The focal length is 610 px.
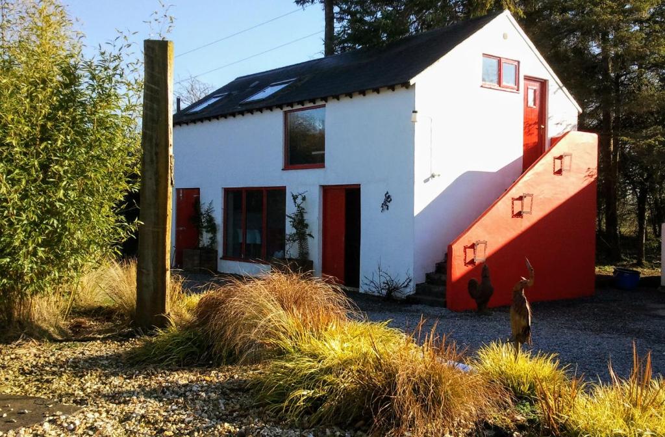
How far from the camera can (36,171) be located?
6.63 meters

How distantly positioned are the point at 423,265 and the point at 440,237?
71cm

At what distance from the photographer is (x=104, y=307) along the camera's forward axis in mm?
8766

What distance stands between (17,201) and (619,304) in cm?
1058

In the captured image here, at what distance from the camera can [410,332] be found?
789cm

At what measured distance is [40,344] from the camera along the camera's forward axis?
706 cm

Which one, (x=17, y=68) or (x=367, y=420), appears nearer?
(x=367, y=420)

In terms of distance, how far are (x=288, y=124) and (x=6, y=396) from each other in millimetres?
9660

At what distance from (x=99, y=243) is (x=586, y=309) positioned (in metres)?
8.46

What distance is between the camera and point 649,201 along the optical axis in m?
19.5

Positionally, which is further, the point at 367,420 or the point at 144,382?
the point at 144,382

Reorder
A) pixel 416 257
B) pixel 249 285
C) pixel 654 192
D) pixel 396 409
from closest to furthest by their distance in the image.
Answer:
1. pixel 396 409
2. pixel 249 285
3. pixel 416 257
4. pixel 654 192

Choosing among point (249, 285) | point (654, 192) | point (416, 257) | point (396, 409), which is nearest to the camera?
point (396, 409)

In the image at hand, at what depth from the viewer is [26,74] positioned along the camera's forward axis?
6.69 m

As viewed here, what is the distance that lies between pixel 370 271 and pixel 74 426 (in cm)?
802

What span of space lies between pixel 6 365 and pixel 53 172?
210 centimetres

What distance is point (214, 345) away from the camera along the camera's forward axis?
6.21 metres

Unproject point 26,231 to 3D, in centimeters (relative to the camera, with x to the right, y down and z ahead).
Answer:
(-329, 14, 657)

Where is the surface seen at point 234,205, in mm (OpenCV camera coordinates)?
(-2482, -322, 15492)

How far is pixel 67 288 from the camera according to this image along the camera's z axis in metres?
8.13

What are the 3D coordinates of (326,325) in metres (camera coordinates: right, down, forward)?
(-0.05, 1.02, 5.80)

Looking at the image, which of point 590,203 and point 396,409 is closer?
point 396,409

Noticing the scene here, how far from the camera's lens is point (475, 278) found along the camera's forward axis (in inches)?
426
